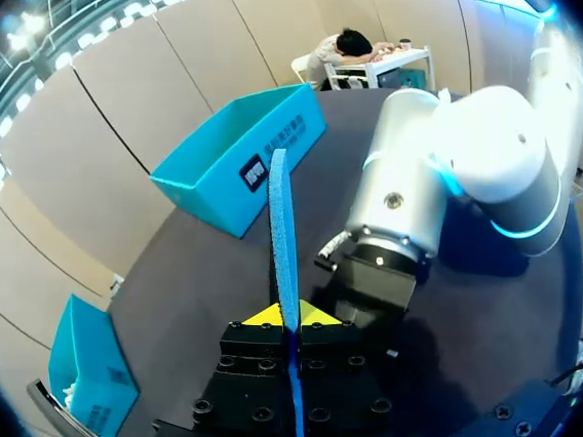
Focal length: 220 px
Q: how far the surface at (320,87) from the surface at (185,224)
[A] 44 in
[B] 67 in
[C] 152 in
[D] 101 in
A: B
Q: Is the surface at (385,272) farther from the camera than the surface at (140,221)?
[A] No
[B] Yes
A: A
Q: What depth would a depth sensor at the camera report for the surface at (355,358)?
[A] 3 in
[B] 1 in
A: A
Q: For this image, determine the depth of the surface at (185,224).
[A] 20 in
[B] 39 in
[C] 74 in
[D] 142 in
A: A
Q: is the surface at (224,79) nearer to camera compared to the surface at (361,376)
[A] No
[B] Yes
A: A
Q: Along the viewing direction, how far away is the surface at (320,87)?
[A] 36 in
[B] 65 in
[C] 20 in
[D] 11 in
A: B
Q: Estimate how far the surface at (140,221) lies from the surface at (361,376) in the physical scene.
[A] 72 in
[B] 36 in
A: A
